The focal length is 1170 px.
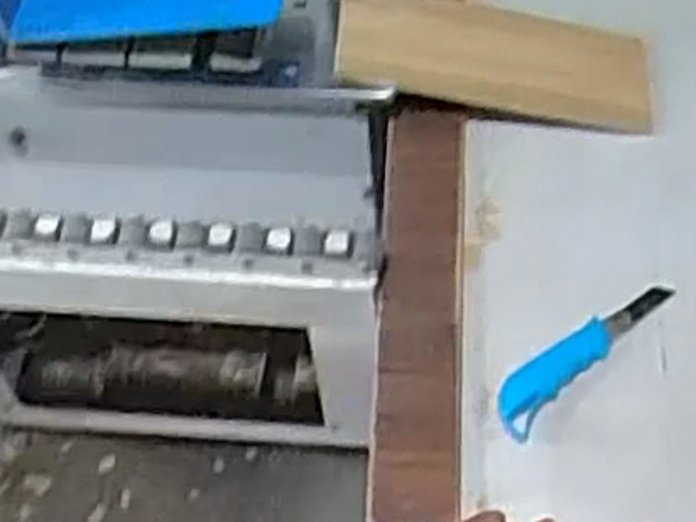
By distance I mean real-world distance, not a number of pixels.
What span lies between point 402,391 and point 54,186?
521 mm

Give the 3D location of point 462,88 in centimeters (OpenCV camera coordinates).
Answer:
(10.9, -16.5, 111.9)

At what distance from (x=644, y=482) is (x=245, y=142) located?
0.525m

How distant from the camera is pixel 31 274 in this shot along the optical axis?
3.428 feet

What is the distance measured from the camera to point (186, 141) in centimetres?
119.8

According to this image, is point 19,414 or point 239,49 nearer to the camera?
point 239,49

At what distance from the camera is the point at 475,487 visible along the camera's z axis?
91.3 centimetres

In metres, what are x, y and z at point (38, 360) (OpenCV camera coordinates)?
(-0.523, 0.168, 1.987)

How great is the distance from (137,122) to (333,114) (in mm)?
205

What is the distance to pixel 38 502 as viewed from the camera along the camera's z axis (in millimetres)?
1902

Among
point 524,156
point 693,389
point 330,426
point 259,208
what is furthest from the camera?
point 330,426

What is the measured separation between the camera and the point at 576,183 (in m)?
1.104

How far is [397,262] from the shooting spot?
1015 millimetres

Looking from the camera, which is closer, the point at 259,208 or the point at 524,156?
the point at 524,156

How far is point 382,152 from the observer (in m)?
1.109

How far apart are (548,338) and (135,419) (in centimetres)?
94.5

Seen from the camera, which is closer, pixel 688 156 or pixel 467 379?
pixel 467 379

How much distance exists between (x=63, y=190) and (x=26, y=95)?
0.475 feet

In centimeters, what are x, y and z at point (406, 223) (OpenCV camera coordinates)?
(5.2, -3.3, 104.1)

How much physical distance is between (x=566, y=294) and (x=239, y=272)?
11.37 inches

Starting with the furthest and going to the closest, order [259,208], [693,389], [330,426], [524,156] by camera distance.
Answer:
[330,426] → [259,208] → [524,156] → [693,389]

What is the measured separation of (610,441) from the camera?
37.07 inches

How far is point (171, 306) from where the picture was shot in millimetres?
1066
